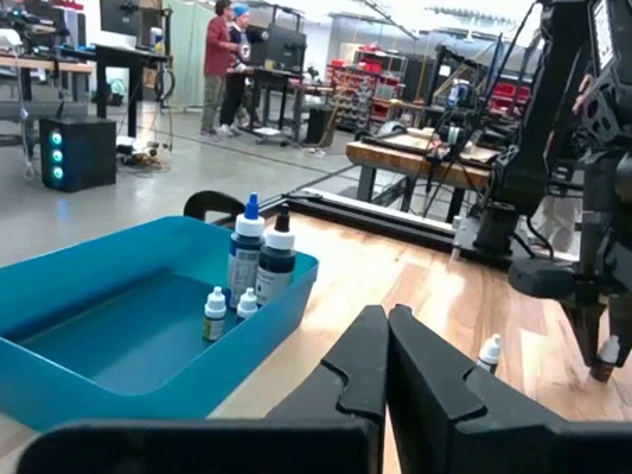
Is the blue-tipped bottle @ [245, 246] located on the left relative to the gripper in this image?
Yes
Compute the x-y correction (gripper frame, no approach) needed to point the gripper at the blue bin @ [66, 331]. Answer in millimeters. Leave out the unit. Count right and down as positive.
[-252, 137]
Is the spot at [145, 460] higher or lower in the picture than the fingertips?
Lower
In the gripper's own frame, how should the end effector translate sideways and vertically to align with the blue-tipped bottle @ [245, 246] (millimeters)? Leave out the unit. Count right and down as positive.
[-111, 85]
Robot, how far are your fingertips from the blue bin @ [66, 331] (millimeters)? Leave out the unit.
372
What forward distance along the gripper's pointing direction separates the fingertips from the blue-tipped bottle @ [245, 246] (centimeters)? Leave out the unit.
30.8
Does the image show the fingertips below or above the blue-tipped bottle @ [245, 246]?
Below
